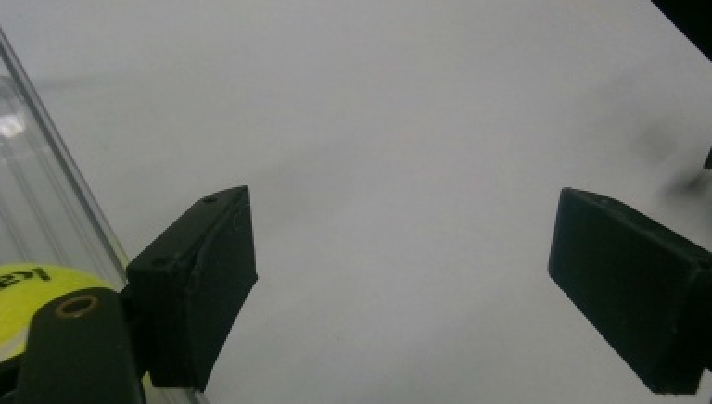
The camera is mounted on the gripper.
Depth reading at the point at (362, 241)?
That's 215 mm.
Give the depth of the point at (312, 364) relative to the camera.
182 mm from the camera.
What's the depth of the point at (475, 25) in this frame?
The camera is 327 mm from the point at (475, 25).
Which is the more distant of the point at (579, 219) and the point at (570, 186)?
The farther one is the point at (570, 186).
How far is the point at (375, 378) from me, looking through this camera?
Around 188 mm.
